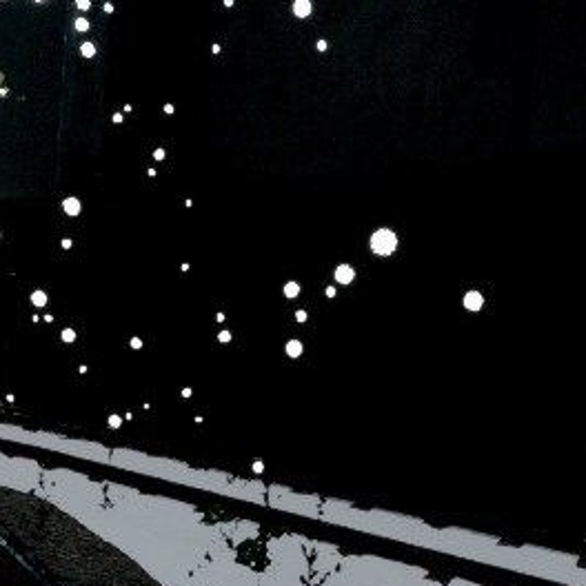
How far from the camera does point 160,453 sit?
10.7m

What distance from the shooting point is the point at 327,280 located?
40.9ft

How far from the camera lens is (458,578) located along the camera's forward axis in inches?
239

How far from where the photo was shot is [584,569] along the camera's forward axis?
7.10 metres

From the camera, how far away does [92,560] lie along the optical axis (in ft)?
18.4

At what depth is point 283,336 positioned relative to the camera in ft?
42.0

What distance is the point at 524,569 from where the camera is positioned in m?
6.84
